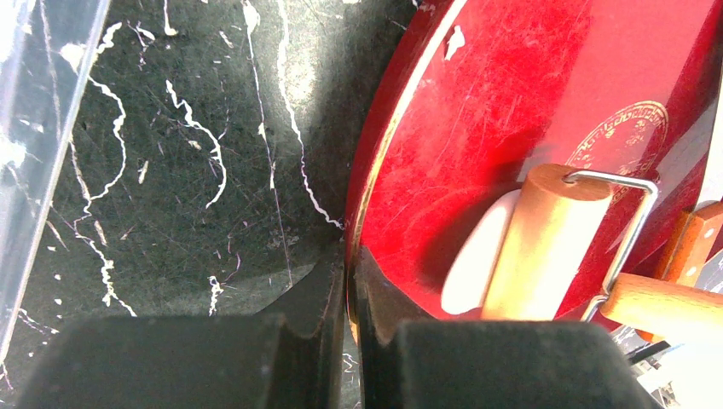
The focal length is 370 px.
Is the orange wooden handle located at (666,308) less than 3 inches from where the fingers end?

Nope.

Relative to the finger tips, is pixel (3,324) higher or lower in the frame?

Lower.

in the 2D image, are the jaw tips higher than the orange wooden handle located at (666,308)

Yep.

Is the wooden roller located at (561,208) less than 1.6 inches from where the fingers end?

Nope.

